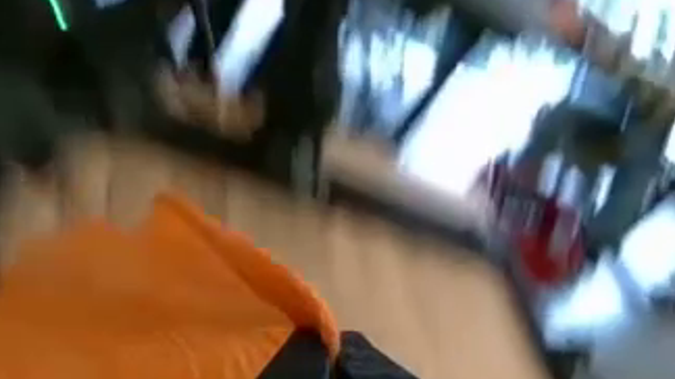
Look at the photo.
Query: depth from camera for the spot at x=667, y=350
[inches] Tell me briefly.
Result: The camera is separated from the spot at x=667, y=350 by 125.0 inches.
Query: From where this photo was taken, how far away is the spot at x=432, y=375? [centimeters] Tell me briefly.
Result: Measured from the camera, the spot at x=432, y=375 is 68.8 centimeters away.
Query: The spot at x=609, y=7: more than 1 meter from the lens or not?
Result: yep
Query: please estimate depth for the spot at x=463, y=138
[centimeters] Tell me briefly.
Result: The camera sees the spot at x=463, y=138 at a depth of 336.4 centimeters.
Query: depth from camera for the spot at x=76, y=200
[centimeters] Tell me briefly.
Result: The spot at x=76, y=200 has a depth from the camera of 59.4 centimeters.
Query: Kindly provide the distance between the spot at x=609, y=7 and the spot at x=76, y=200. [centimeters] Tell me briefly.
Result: The spot at x=609, y=7 and the spot at x=76, y=200 are 241.6 centimeters apart.
